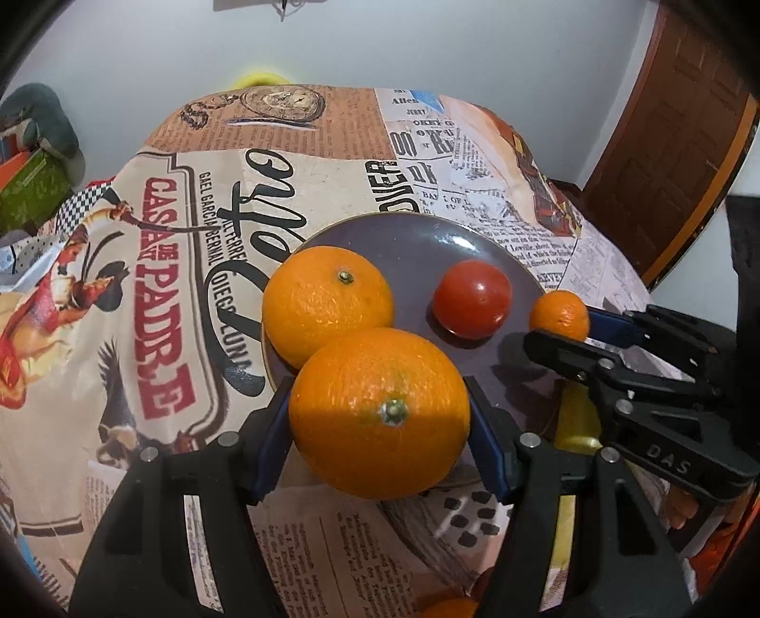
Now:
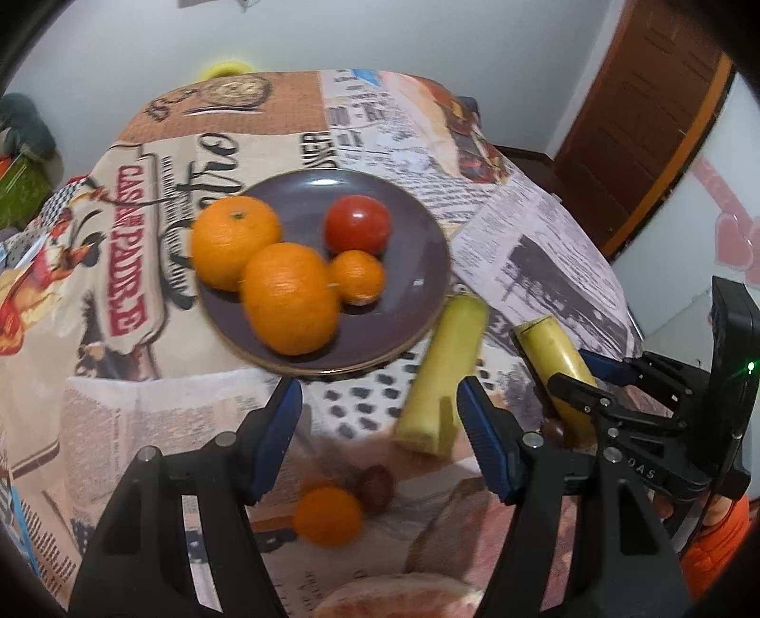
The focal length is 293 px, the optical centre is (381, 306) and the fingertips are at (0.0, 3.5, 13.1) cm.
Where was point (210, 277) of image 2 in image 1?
[300, 364]
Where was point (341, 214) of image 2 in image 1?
[460, 283]
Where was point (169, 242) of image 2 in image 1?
[217, 292]
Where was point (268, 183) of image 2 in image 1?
[349, 225]
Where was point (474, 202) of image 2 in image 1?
[560, 262]
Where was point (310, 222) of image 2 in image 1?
[408, 281]
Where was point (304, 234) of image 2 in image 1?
[403, 299]
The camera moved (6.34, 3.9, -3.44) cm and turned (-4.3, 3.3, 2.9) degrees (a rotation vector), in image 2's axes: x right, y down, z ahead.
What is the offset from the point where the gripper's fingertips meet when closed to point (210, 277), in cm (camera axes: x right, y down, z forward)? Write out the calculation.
Match in image 1: (300, 364)
Lens distortion: too large to triangulate
Depth by eye: about 16.2 cm
Right of the camera: about -10.8 cm
Down from the camera: about -1.8 cm
From the fingertips = (right, down, depth) - fingertips = (-10.8, -1.8, 16.2) - (0.0, 3.5, 13.1) = (-10.8, -5.3, 3.1) cm
Between the fingers? no
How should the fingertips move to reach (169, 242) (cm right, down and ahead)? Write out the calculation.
Match in image 1: (217, 292)
Lens distortion: too large to triangulate
Depth by eye: about 20.2 cm
Right of the camera: about -18.5 cm
Down from the camera: about -5.6 cm
From the fingertips = (right, down, depth) - fingertips = (-18.5, -5.6, 20.2) - (0.0, 3.5, 13.1) = (-18.5, -9.1, 7.1) cm
Between the fingers? no
